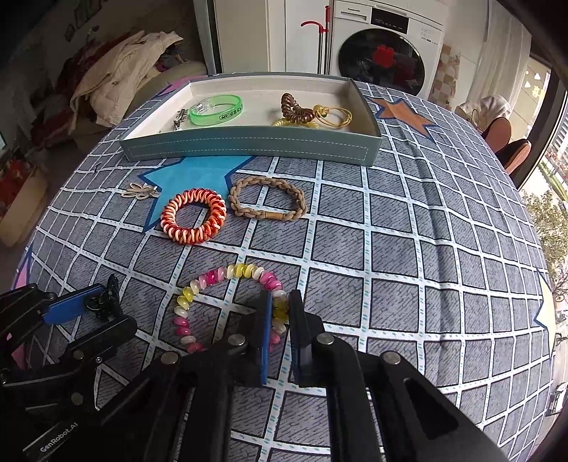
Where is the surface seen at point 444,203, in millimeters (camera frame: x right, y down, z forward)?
(164, -39, 166)

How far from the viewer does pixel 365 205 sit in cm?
16.9

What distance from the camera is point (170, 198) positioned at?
0.179 meters

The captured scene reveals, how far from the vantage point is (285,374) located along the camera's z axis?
0.348ft

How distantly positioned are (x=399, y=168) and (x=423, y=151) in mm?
73

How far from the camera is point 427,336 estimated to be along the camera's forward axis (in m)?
0.111

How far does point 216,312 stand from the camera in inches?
5.01

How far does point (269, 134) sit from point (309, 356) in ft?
0.580

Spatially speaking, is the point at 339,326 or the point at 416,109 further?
the point at 416,109

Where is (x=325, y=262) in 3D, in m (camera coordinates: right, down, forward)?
(0.032, 0.013, 0.144)

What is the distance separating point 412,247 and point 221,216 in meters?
0.147

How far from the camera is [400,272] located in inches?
5.32

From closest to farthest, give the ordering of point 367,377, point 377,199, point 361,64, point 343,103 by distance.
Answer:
point 367,377 → point 377,199 → point 343,103 → point 361,64

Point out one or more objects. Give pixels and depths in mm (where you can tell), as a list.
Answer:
- pink-and-yellow beaded bracelet (199, 280)
- washing machine (386, 60)
- cream coat (117, 82)
- green bangle (216, 110)
- brown coil tie (294, 112)
- teal tray (248, 149): 198 mm

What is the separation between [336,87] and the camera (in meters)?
0.288

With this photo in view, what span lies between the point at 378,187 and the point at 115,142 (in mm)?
398

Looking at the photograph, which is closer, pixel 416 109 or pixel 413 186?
pixel 413 186

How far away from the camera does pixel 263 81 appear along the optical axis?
297 millimetres
